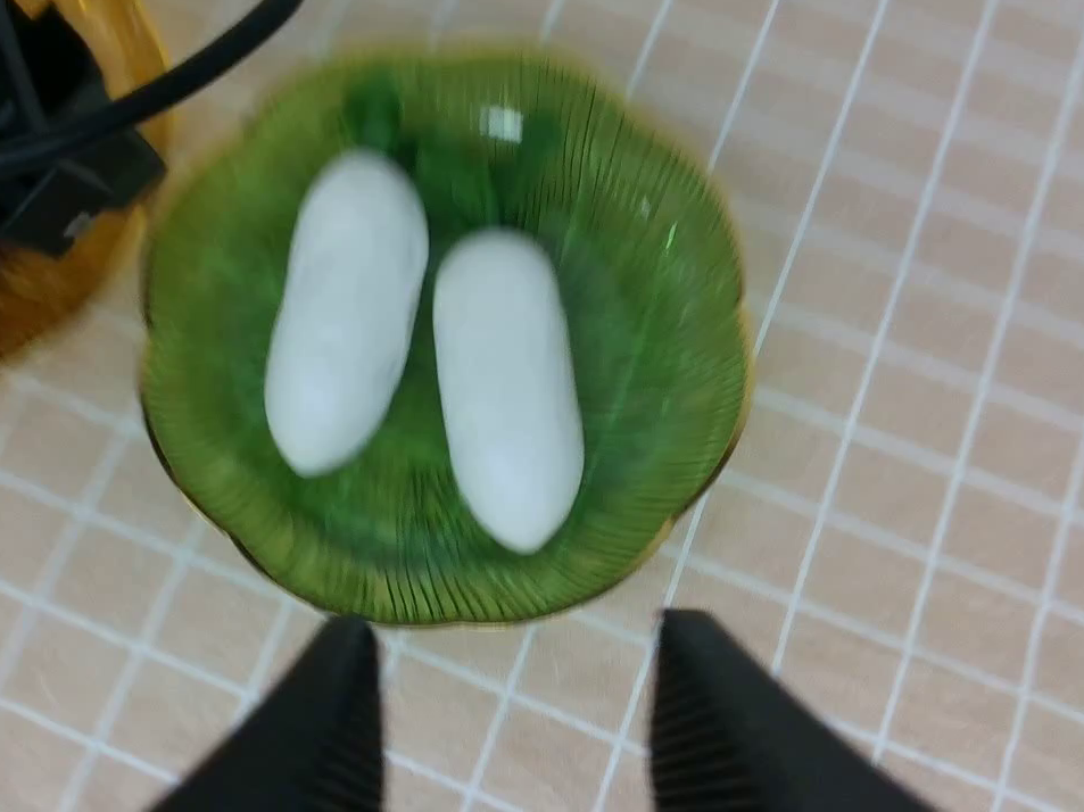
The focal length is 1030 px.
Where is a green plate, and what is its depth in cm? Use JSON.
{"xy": [365, 537], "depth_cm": 42.5}
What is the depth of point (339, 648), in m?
0.104
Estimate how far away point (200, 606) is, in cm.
42.5
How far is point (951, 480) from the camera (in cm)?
44.2
